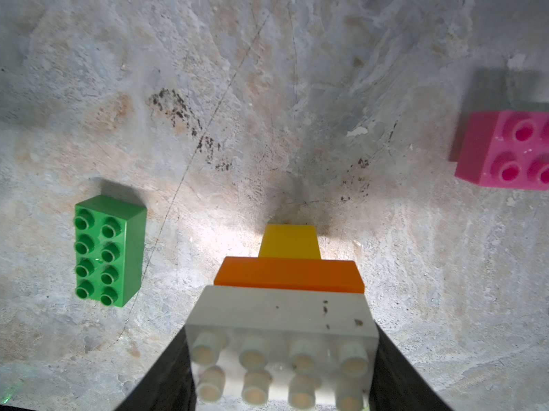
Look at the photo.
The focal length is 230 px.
Say how far the point at 302,204 is from the point at 321,79.
(A) 2.6 inches
(B) 5.0 inches
(A) 2.6 inches
Depth of the point at 219,98 from the viewer?
(A) 14.6 inches
(B) 3.0 inches
(C) 8.6 inches
(D) 5.1 inches
(D) 5.1 inches
Now find how far the point at 506,294 is from the point at 219,98.
(A) 2.7 inches
(B) 8.8 inches
(C) 4.9 inches
(B) 8.8 inches
I want to know how far the point at 487,323 is from the point at 258,347.
(A) 14.2 inches
(B) 7.3 inches
(B) 7.3 inches
Does the point at 506,294 sit beyond the 4 inches mark from the camera?
(A) No
(B) Yes
(B) Yes
Estimate the distance from the camera to the point at 151,148.
(A) 5.6 inches
(B) 8.9 inches
(C) 3.5 inches
(A) 5.6 inches
What distance is the point at 487,323 from the camera at?
(A) 13.6 inches
(B) 6.5 inches
(B) 6.5 inches
